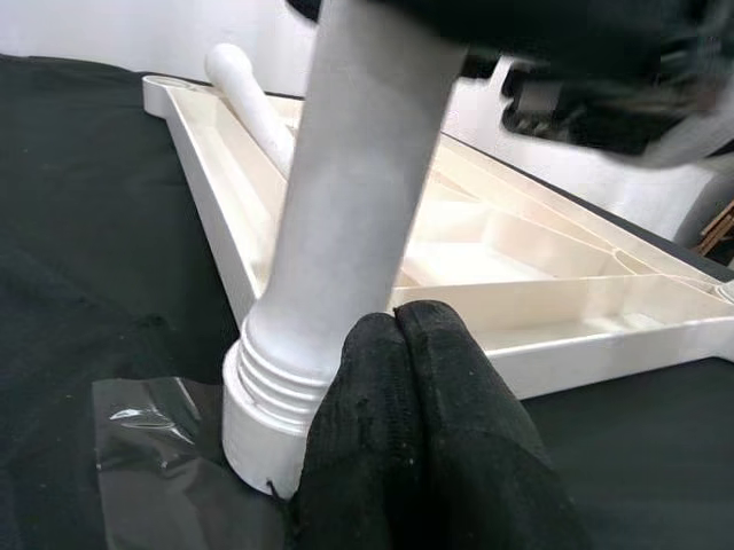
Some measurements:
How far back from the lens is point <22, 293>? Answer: about 19.5 centimetres
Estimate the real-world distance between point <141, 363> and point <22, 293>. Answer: about 6.9 centimetres
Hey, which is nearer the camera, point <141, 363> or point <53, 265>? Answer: point <141, 363>
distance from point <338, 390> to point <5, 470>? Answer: about 12.1 centimetres
